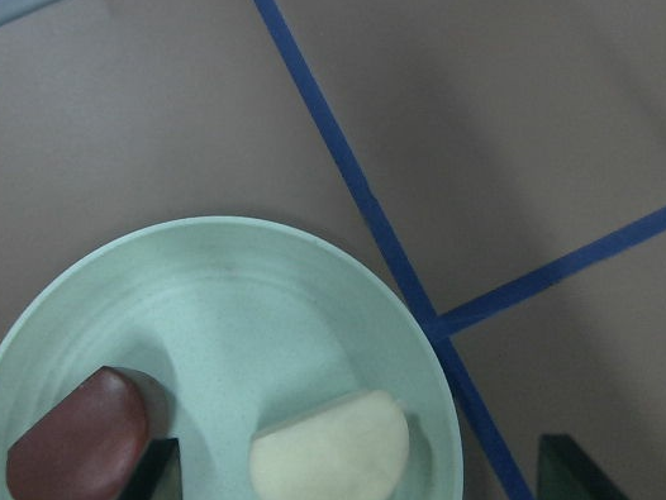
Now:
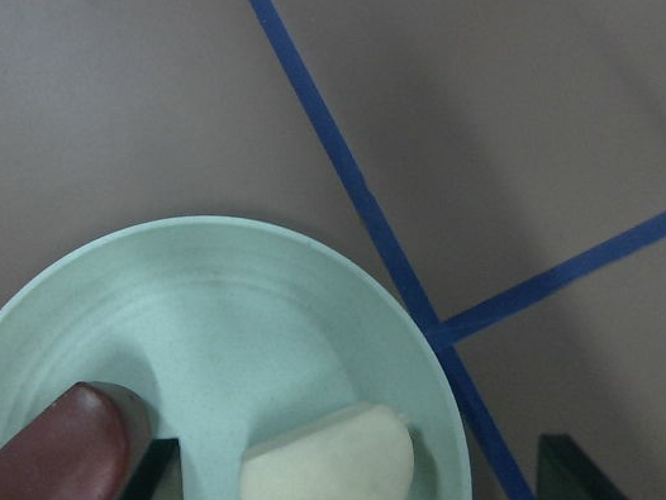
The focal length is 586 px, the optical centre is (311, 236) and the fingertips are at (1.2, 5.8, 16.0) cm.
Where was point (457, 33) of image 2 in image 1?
[462, 41]
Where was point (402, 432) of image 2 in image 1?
[398, 415]
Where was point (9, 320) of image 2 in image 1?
[39, 312]
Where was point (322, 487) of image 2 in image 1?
[324, 465]
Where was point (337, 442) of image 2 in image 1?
[338, 424]
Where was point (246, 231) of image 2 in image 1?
[257, 230]
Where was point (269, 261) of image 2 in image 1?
[278, 258]
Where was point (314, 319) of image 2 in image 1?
[320, 312]
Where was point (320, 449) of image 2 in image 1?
[323, 430]
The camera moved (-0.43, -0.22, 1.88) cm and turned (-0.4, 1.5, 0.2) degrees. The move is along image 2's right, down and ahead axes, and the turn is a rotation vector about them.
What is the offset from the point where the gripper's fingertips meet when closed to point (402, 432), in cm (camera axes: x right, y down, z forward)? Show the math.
Same point in image 1: (398, 415)
Lens distortion: small
Corrected for the turn = (398, 415) rotated by (0.4, -1.5, -0.2) degrees = (383, 410)
Shift in y = 410 - 432 = -22 px
Pixels from centre = 410 - 236 = 174 px
Depth = (focal length · move down - pixels from centre · move ahead) / shift = (586 · (-0.22) - 174 · 1.88) / (-22) = (-128.92 - 327.12) / (-22) = -456.04 / (-22) = 20.7 cm
Right of the camera = (x - centre x) · depth / focal length = (402 - 311) · 20.7 / 586 = 3.2 cm
Down from the camera = (y - centre y) · depth / focal length = (432 - 236) · 20.7 / 586 = 6.9 cm
Offset = (right, down, depth) - fingertips = (3.2, 6.9, 20.7) - (1.2, 5.8, 16.0) = (2.0, 1.1, 4.7) cm
Between the fingers? no
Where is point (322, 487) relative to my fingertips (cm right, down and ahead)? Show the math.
Same point in image 1: (324, 465)
Lens distortion: small
Corrected for the turn = (324, 465) rotated by (0.4, -1.5, -0.2) degrees = (309, 460)
Shift in y = 460 - 487 = -27 px
Pixels from centre = 460 - 236 = 224 px
Depth = (focal length · move down - pixels from centre · move ahead) / shift = (586 · (-0.22) - 224 · 1.88) / (-27) = (-128.92 - 421.12) / (-27) = -550.04 / (-27) = 20.4 cm
Right of the camera = (x - centre x) · depth / focal length = (322 - 311) · 20.4 / 586 = 0.4 cm
Down from the camera = (y - centre y) · depth / focal length = (487 - 236) · 20.4 / 586 = 8.7 cm
Offset = (right, down, depth) - fingertips = (0.4, 8.7, 20.4) - (1.2, 5.8, 16.0) = (-0.8, 2.9, 4.4) cm
Between the fingers? no
